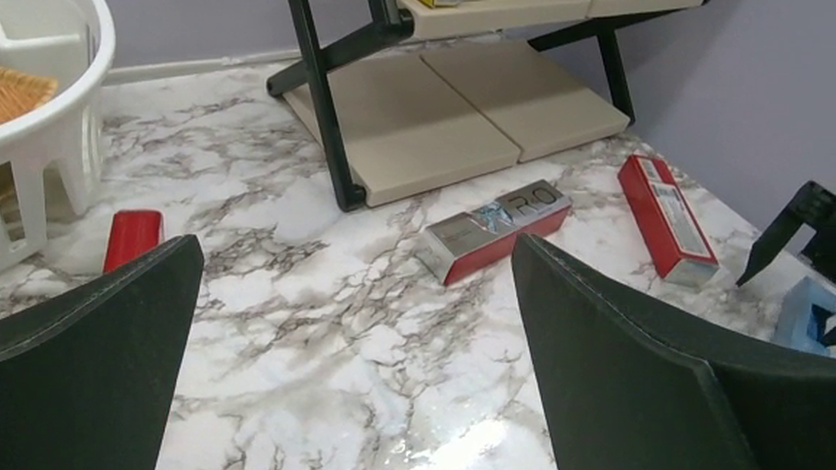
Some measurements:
**If the white slatted plastic basket at <5, 5> were slid sideways to the farther side edge of the photo, which edge would it reach, left or right?**
Right.

**If this photo were mirrored side-to-side, on which side of centre would the white slatted plastic basket at <5, 5> be: right or left?**
Right.

